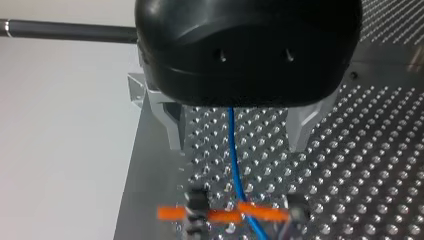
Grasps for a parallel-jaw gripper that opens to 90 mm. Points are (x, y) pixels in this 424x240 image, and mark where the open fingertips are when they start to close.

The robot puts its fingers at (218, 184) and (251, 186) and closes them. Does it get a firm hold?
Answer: Yes

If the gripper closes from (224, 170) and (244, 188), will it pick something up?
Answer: No

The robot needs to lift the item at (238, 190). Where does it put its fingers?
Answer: [[219, 180], [248, 179]]

